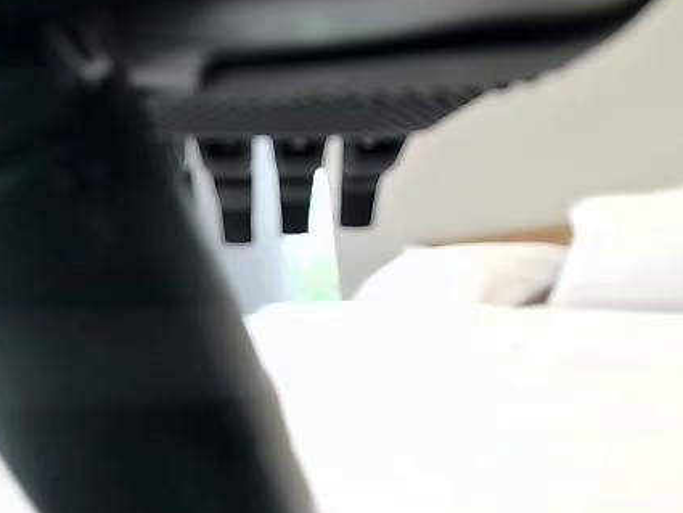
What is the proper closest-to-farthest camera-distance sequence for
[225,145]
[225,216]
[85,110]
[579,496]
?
1. [85,110]
2. [225,145]
3. [225,216]
4. [579,496]

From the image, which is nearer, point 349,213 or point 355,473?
point 349,213

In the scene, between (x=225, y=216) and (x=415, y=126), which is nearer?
(x=415, y=126)

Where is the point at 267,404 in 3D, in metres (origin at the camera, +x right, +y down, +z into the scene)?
(-0.012, 0.024, 0.078)

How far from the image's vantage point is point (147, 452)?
0.223 feet

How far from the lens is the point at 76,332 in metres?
0.06

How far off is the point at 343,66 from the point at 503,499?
417 mm

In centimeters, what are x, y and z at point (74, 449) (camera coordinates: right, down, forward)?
(-3.7, 2.7, 6.5)

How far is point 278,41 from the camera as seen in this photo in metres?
0.06

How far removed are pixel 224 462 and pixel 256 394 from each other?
0.035ft

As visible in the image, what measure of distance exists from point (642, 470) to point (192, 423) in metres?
0.48

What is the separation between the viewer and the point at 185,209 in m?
0.07

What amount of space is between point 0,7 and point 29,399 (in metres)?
0.05

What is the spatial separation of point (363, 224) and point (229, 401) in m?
0.12

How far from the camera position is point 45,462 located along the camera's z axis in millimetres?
65

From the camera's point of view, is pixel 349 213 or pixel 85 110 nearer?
pixel 85 110

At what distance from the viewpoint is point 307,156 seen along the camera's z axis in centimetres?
16.6

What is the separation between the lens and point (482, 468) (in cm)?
45.9

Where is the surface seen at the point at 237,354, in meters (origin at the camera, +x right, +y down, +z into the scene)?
(-0.016, 0.015, 0.072)

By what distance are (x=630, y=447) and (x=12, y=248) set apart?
0.54 metres

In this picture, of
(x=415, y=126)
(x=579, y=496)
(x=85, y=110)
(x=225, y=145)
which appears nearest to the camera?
(x=85, y=110)

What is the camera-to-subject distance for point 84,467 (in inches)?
2.60

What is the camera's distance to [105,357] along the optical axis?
0.06 m
